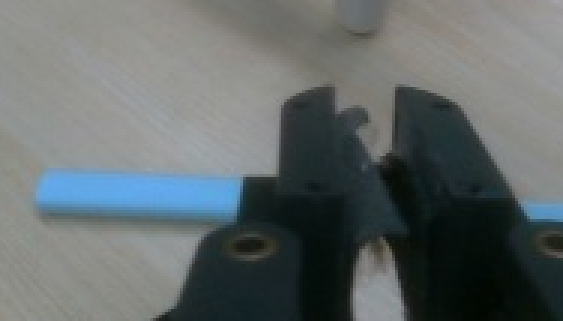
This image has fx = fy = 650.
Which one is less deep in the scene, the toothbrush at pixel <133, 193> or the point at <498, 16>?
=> The toothbrush at pixel <133, 193>
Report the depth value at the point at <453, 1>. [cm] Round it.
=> Roughly 22 cm
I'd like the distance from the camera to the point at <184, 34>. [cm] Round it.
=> Roughly 22 cm
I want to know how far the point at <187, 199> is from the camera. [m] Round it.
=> Roughly 0.19 m
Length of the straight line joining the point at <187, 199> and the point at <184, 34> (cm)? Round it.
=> Roughly 6 cm
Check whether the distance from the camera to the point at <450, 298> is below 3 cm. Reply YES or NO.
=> NO
